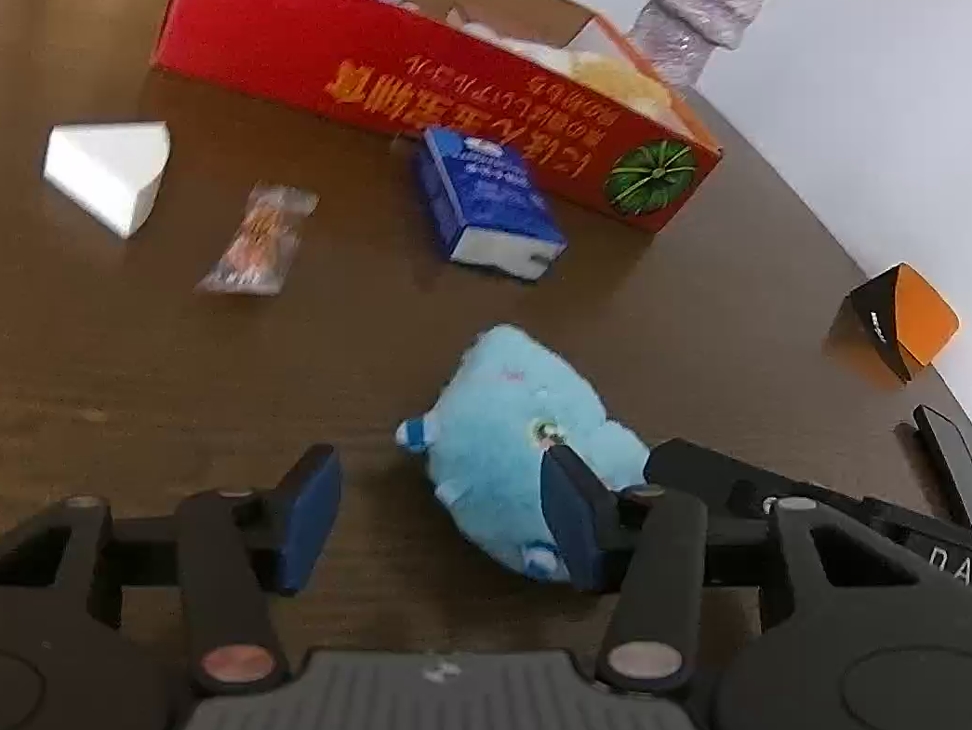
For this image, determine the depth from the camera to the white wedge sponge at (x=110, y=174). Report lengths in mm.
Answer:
209 mm
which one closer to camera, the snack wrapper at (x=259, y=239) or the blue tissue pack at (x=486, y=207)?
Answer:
the snack wrapper
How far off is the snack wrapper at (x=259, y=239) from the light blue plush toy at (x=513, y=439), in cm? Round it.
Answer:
12 cm
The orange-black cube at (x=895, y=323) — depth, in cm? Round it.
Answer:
56 cm
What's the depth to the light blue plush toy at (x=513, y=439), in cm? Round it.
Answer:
17 cm
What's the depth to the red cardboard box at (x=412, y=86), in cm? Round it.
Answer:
34 cm
